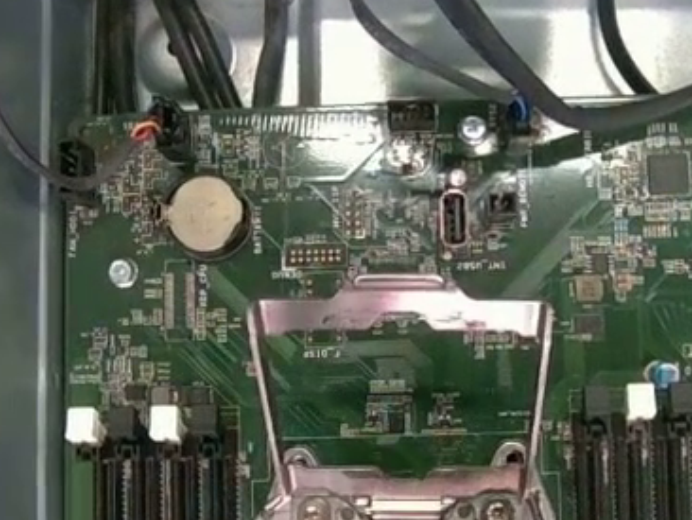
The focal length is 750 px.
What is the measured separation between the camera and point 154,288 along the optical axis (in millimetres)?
206

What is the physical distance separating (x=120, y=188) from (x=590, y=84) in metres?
0.134

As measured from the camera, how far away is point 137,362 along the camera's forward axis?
0.666 ft

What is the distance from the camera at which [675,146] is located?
197 millimetres

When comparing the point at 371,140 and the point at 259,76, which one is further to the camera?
the point at 259,76

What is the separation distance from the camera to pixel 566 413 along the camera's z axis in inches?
7.37

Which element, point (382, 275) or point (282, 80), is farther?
point (282, 80)

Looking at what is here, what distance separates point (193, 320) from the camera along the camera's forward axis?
0.203 m

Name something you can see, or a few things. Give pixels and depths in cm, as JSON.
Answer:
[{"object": "cpu cover", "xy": [297, 394], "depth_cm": 19.6}]

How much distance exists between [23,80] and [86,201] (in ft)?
0.107

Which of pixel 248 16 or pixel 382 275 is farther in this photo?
pixel 248 16

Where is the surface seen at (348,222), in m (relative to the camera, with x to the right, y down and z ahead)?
(0.001, -0.010, 0.203)

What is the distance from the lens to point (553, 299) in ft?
0.633

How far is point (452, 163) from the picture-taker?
0.203 metres

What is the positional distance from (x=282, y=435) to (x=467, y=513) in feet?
0.170

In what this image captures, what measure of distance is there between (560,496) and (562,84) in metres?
0.116

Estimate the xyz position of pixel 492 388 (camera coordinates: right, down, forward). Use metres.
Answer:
(0.038, 0.033, 0.191)

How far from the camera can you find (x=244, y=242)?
0.205m
